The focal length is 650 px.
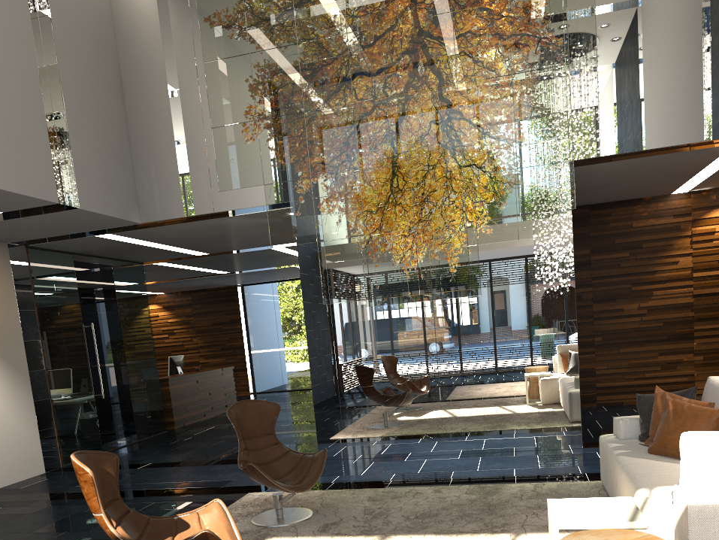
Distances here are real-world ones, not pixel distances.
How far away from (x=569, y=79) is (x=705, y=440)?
3.96 meters

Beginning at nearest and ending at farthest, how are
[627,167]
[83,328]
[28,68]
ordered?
1. [28,68]
2. [627,167]
3. [83,328]

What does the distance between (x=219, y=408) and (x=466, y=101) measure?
28.4ft

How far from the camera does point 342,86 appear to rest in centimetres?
619

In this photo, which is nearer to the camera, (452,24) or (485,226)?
(452,24)

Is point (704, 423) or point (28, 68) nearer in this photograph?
point (704, 423)

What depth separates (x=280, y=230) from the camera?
246 inches

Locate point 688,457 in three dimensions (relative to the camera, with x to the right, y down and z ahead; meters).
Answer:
(1.30, 0.72, 2.45)

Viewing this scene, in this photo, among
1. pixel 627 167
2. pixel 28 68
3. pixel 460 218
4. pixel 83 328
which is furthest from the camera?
pixel 83 328

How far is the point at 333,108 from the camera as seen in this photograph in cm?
619

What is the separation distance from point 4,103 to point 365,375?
4020mm

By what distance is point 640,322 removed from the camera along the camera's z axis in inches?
356

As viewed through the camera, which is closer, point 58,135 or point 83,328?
point 58,135

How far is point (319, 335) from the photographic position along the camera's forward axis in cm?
705

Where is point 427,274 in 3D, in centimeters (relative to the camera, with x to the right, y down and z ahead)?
(61, 5, 590)

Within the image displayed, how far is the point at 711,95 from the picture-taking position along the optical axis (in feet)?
20.8

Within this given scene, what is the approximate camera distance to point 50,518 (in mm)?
5428

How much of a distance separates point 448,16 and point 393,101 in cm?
77

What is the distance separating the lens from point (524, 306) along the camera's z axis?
259 inches

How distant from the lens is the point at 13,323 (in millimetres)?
7821

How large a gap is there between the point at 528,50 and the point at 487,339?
8.42ft

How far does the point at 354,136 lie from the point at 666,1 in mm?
3063

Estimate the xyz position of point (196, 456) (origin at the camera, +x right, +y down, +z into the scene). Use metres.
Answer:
(-2.07, 2.33, 7.93)
